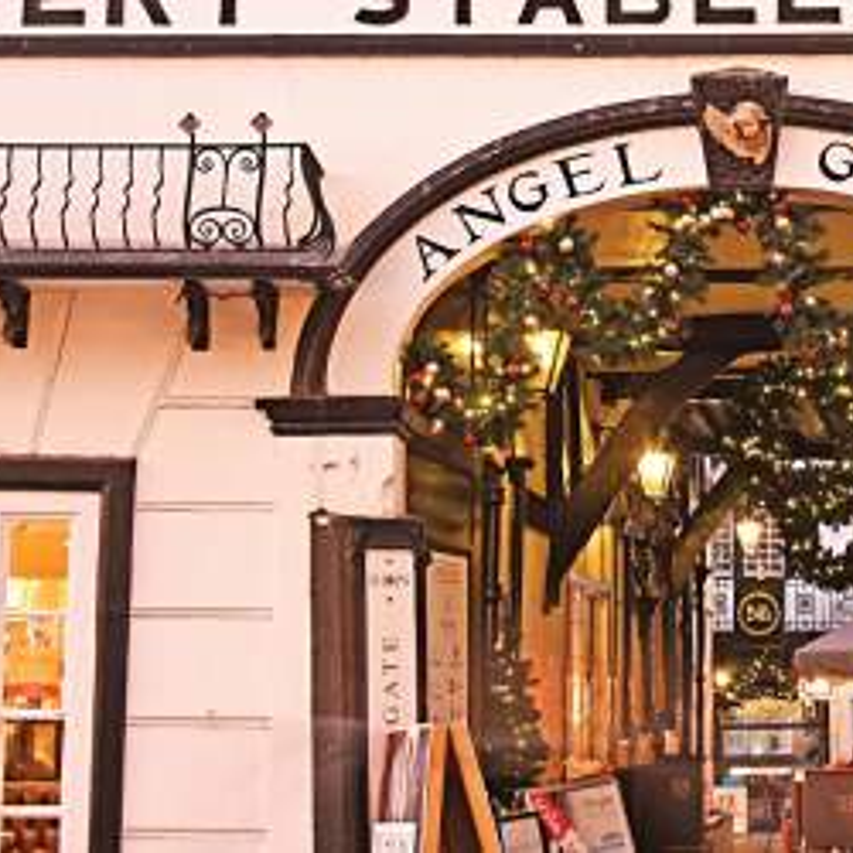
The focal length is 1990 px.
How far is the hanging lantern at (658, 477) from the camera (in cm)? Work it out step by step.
Opposite edges: (658, 447), (658, 501)
Real span ≈ 33.8 cm
Span in the image = 501 − 447 = 54 px
Distance = focal length × real span ÷ span in the image = 1990 × 33.8 ÷ 54 = 1245.6 cm
